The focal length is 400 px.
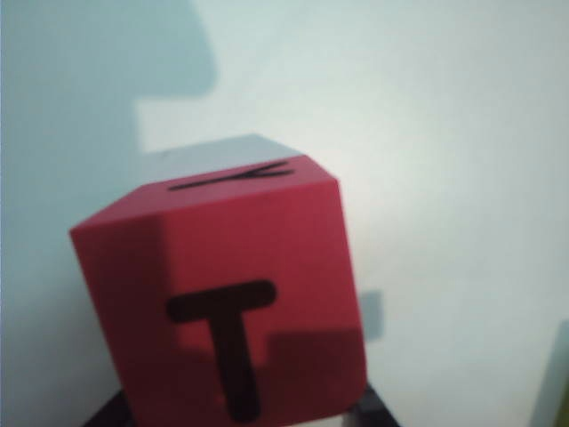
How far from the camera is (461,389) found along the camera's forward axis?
0.151 metres

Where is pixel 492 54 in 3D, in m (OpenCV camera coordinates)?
(0.061, -0.048, 0.123)

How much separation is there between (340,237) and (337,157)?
2.27 inches

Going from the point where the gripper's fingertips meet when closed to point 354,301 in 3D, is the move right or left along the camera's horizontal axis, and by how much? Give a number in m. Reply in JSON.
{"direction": "right", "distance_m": 0.021}

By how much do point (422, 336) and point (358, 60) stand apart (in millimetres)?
96

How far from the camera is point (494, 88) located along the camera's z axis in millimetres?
125

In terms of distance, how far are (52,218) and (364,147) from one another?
9.6 centimetres

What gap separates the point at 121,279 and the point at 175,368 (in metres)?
0.020

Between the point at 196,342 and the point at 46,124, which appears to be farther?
the point at 46,124

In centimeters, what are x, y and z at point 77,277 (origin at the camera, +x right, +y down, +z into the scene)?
(-6.6, 1.9, 12.5)

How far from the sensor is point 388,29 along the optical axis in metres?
0.118

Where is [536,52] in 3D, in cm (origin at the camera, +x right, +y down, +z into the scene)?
(7.5, -5.0, 12.4)

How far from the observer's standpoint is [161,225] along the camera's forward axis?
67 mm

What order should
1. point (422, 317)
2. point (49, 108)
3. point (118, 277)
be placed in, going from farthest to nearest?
point (422, 317), point (49, 108), point (118, 277)

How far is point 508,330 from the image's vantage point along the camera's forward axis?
147 mm

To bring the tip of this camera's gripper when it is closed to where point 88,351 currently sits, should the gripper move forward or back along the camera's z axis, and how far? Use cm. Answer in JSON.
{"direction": "forward", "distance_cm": 3.6}

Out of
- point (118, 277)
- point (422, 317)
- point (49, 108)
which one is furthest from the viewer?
point (422, 317)

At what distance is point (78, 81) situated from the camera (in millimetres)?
112

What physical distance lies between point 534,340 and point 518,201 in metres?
0.054

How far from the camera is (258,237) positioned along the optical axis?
7.0 centimetres

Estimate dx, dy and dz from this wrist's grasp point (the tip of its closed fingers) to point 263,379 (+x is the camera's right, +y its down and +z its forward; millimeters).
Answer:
(4, -6, -17)

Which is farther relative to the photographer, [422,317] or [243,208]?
[422,317]

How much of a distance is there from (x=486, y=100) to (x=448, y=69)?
1.6cm

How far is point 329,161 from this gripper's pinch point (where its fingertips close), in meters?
0.066

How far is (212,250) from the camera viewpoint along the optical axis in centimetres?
6.9

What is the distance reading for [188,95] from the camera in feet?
0.382
